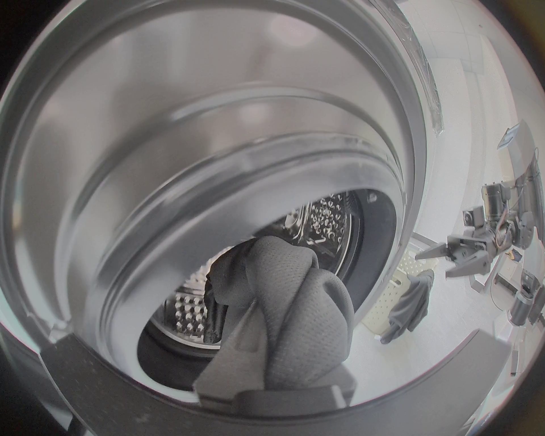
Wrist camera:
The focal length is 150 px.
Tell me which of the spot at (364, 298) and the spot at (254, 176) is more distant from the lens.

spot at (364, 298)

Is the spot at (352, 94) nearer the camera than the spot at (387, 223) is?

Yes

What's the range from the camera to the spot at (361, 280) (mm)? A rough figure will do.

210

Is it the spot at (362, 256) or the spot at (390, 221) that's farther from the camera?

spot at (362, 256)

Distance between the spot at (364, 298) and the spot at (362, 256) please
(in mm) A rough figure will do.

72

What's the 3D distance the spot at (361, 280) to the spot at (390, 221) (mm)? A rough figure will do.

131

